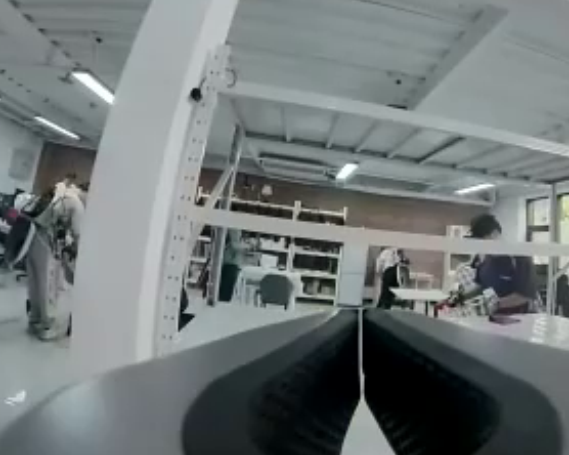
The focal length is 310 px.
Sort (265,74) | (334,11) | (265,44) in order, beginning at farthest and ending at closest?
1. (265,74)
2. (265,44)
3. (334,11)

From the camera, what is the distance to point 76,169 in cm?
543.3

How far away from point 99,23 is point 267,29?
5.196ft

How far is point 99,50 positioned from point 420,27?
311.9cm

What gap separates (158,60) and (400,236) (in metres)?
0.93

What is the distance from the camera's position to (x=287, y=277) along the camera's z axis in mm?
4360

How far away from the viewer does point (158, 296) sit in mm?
961

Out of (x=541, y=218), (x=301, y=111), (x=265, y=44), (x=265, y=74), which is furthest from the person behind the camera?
(x=541, y=218)

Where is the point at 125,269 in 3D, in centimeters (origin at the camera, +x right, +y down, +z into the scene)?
(-43.7, 12.4, 85.8)

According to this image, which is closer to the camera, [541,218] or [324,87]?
[324,87]

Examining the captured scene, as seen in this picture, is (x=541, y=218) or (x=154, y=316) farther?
(x=541, y=218)

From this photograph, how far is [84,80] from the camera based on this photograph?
8.750ft

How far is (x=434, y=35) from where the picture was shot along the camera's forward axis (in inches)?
68.78

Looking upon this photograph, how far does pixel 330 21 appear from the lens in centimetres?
186.4

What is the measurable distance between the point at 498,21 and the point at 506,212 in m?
4.31

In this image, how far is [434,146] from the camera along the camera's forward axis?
123.3cm

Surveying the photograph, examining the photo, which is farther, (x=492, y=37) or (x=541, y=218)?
(x=541, y=218)

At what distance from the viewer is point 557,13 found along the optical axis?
36.20 inches

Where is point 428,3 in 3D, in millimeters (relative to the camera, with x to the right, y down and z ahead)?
(856, -1398, 1457)

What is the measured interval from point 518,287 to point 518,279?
2.06 inches

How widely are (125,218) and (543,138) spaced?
14.137 feet

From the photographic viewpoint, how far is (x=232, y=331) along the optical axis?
1.17 m

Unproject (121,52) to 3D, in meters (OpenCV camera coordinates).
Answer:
(-1.737, -1.666, 2.763)
